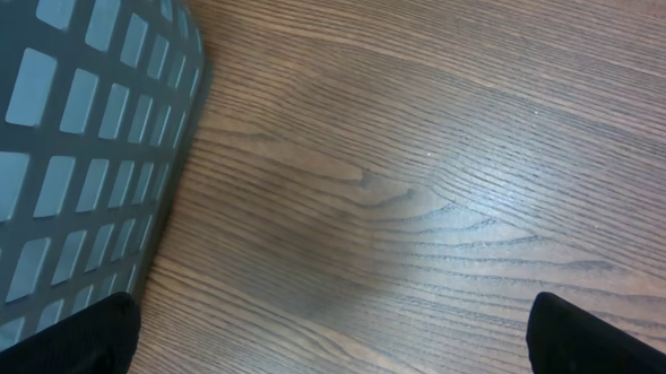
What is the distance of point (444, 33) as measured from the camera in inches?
10.82

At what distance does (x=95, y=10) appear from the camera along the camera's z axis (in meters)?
0.143

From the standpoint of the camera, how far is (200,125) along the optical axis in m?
0.292

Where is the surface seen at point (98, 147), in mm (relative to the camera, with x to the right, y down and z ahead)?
(-109, -18, 168)

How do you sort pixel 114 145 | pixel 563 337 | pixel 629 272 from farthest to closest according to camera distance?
pixel 629 272 > pixel 114 145 > pixel 563 337

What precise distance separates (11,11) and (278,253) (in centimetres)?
21.2

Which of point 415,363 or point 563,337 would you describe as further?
point 415,363

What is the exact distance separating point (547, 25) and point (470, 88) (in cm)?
7.1

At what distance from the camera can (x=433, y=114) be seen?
10.83 inches

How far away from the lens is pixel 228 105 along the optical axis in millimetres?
290

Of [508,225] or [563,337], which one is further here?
[508,225]

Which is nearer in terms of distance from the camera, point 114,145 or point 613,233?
point 114,145

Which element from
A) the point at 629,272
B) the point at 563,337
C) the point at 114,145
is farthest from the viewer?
the point at 629,272

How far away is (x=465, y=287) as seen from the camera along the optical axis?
0.892 feet

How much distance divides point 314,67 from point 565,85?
185 mm

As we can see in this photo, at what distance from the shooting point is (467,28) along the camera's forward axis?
0.896 ft

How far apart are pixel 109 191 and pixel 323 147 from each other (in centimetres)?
14.9

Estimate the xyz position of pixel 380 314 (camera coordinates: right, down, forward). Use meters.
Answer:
(0.036, 0.096, 0.278)

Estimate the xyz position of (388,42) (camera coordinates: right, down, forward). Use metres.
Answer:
(0.042, -0.110, 0.279)

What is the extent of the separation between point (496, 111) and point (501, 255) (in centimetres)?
10.6

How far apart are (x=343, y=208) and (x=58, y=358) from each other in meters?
0.222

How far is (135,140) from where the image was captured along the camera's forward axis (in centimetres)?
19.5

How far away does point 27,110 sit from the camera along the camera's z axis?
12.6cm
